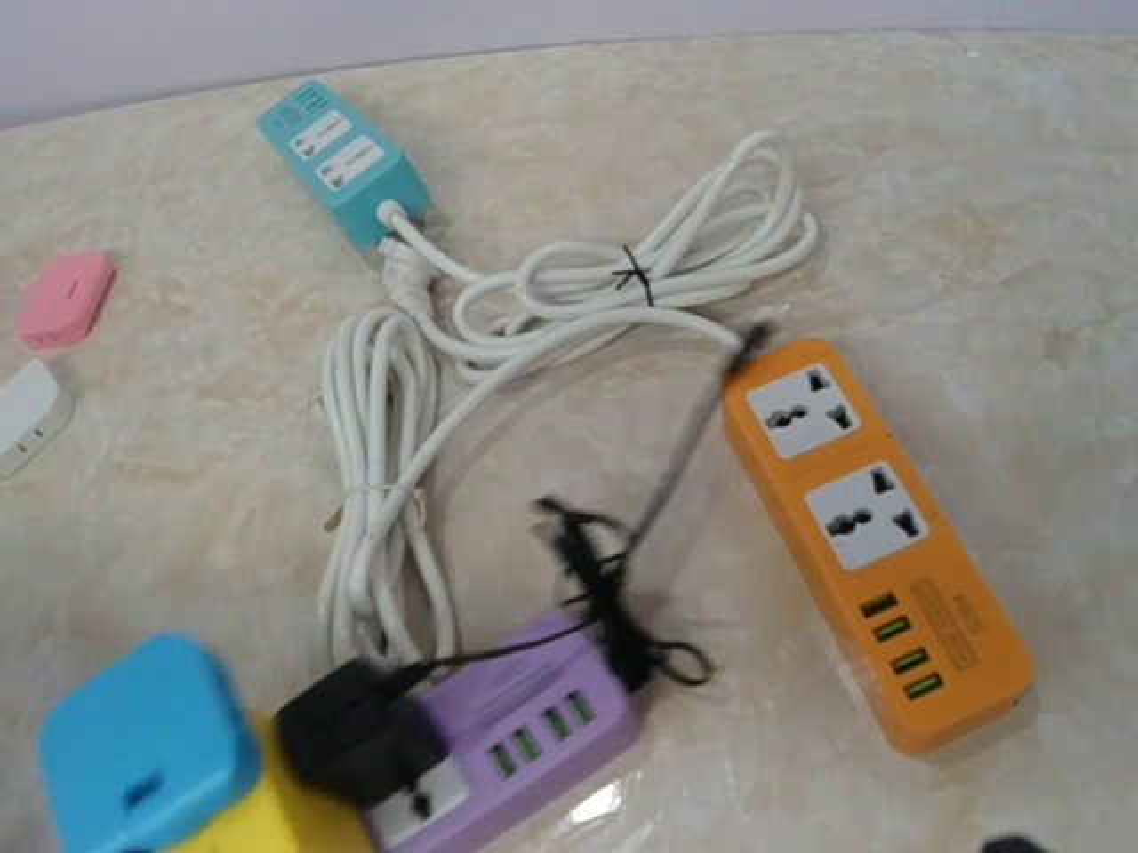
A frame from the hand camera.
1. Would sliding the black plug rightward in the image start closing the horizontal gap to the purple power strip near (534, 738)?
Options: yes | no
yes
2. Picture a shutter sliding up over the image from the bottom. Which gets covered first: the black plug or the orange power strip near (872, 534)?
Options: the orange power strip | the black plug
the black plug
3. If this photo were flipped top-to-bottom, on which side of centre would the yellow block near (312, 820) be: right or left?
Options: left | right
left
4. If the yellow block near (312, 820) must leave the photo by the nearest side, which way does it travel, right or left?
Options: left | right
left
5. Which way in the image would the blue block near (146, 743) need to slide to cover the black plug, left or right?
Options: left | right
right
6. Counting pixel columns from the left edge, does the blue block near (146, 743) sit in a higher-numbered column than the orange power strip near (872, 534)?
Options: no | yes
no
